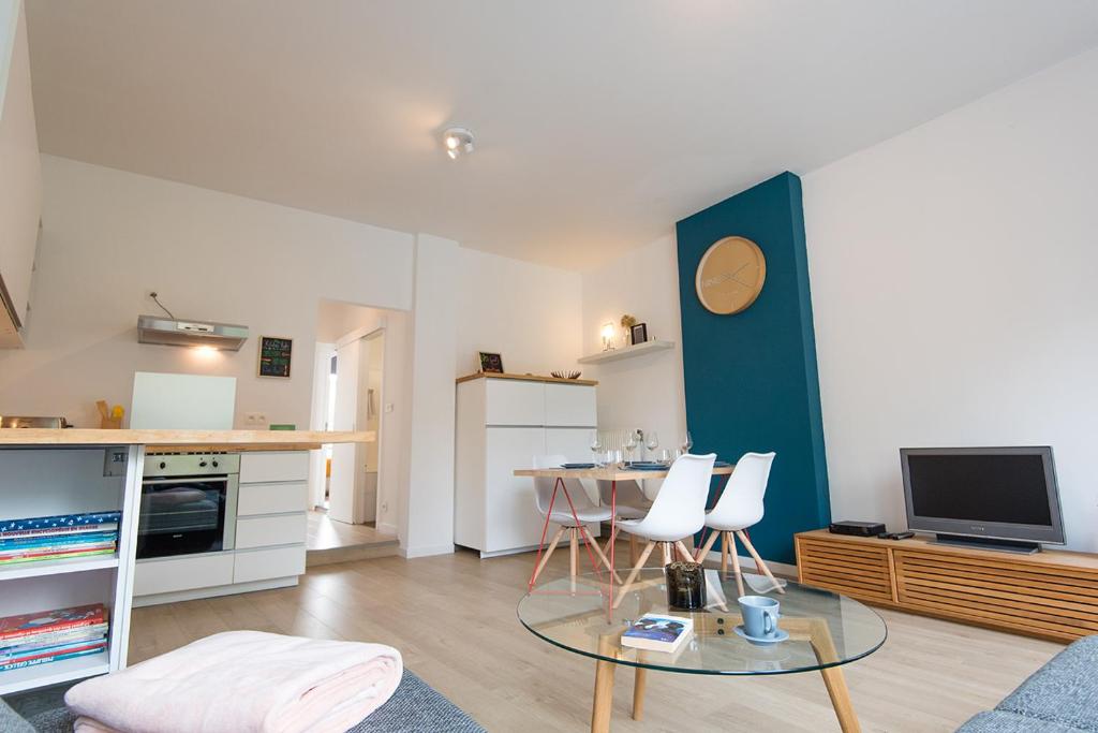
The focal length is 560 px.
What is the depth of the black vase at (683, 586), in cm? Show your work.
Edge pixels: (685, 561), (685, 611)
Actual size: about 14.7 cm
Size in the image = 611 - 561 = 50 px
Distance from the camera = focal length * actual size / size in the image = 560 * 14.7 / 50 = 164.6 cm
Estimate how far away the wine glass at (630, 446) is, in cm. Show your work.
Edge pixels: (630, 430), (630, 463)
Actual size: about 22.8 cm
Size in the image = 463 - 430 = 33 px
Distance from the camera = focal length * actual size / size in the image = 560 * 22.8 / 33 = 386.9 cm
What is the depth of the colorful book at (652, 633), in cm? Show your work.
Edge pixels: (627, 628), (691, 637)
Actual size: about 16.1 cm
Size in the image = sqrt((691 - 627)^2 + (637 - 628)^2) = 65 px
Distance from the camera = focal length * actual size / size in the image = 560 * 16.1 / 65 = 138.7 cm
